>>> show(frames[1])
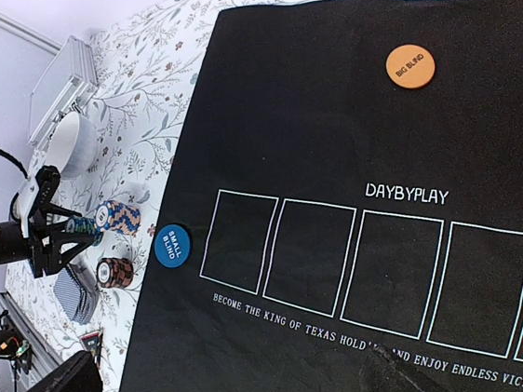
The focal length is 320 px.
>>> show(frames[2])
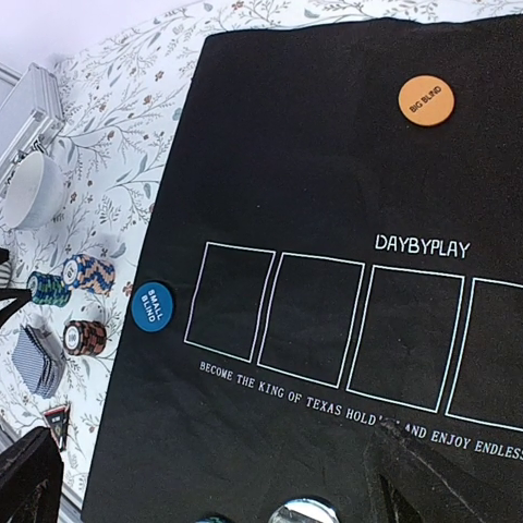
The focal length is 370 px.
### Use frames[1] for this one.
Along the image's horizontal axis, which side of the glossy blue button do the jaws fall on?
right

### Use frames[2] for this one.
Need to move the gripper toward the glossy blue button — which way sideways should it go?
left

